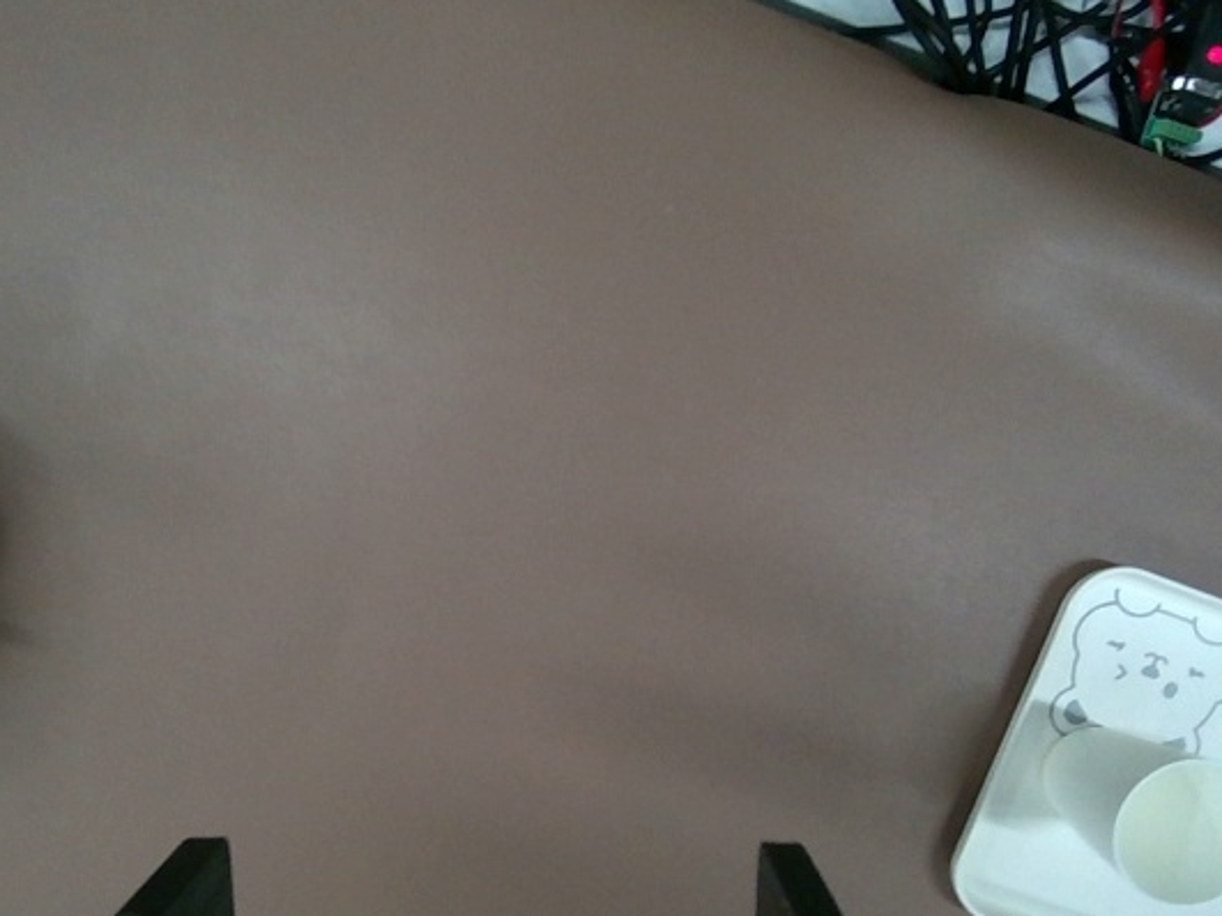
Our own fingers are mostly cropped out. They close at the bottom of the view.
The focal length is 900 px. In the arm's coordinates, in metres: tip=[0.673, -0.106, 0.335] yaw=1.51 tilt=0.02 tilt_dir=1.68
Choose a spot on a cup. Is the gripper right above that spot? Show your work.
Cup: pixel (1165, 813)
Where the gripper would land: (519, 613)
Offset right in the picture ≈ 0.314 m
Offset up in the picture ≈ -0.092 m
Picture right, in the arm's axes = (cos(yaw), sin(yaw)) = (cos(1.51), sin(1.51)) = (0.061, 0.998)
Picture up, in the arm's axes = (-sin(yaw), cos(yaw)) = (-0.998, 0.061)
Move = offset right × picture right + offset up × picture up = 0.314 × (0.061, 0.998) + (-0.092) × (-0.998, 0.061) = (0.111, 0.308) m
New position = tip + move = (0.673, -0.106) + (0.111, 0.308) = (0.784, 0.202) m
Length of the move = √(0.111² + 0.308²) = 0.327 m
Lined up (within 0.02 m)? 0.327 ≥ 0.02, so no
